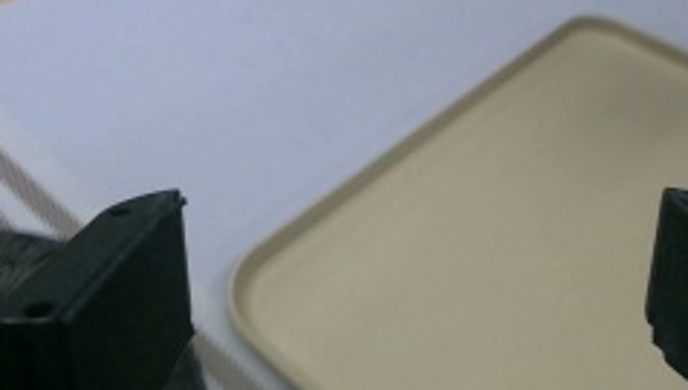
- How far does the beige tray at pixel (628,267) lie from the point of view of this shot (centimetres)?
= 31.8
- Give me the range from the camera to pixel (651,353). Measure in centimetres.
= 28.3
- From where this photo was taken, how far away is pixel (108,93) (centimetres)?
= 39.3
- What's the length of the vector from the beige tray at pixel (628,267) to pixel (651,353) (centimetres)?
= 5.0
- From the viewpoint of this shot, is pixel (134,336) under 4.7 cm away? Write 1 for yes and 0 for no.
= 0
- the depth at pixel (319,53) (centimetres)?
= 44.3
